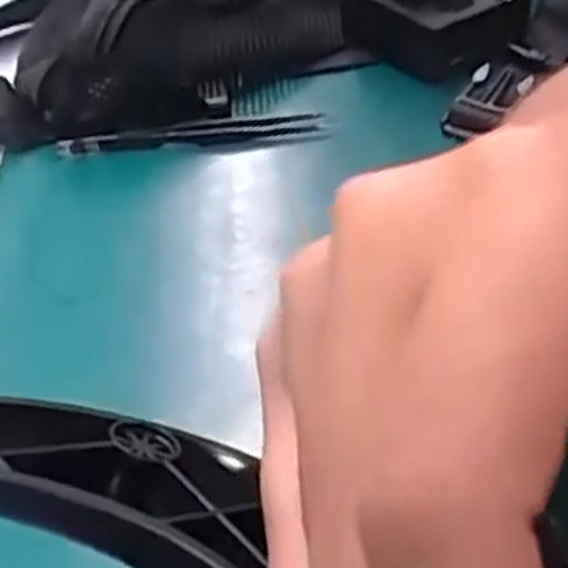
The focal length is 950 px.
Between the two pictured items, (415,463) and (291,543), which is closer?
(415,463)

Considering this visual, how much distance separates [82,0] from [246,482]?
1.416 feet

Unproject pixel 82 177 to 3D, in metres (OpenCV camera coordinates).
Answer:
(-0.095, -0.050, 0.451)

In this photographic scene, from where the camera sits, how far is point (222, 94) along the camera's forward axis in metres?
0.47

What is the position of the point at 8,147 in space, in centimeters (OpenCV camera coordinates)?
(-13.2, -6.6, 45.8)

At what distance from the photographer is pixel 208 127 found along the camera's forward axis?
1.485 feet

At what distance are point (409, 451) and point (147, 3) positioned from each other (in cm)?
40.7

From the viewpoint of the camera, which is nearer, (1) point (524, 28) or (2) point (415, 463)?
(2) point (415, 463)

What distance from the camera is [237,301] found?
0.37 meters

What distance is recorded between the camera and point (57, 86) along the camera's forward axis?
0.45 metres

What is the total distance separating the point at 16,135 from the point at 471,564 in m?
0.41

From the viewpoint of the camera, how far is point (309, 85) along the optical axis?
492 mm

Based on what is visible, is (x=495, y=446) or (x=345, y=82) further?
(x=345, y=82)

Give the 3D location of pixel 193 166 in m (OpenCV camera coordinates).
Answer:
(-0.042, -0.055, 0.445)

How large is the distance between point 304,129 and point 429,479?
38.2 cm

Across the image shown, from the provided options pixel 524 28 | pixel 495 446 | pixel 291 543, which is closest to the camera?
pixel 495 446

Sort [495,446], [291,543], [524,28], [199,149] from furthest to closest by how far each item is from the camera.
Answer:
1. [524,28]
2. [199,149]
3. [291,543]
4. [495,446]

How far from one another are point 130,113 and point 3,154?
0.07 m

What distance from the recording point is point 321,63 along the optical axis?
50.0 cm

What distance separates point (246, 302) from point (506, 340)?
0.28m

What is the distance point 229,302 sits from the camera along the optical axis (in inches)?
14.46

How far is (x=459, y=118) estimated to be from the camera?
443 mm

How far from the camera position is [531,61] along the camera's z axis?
47.2cm
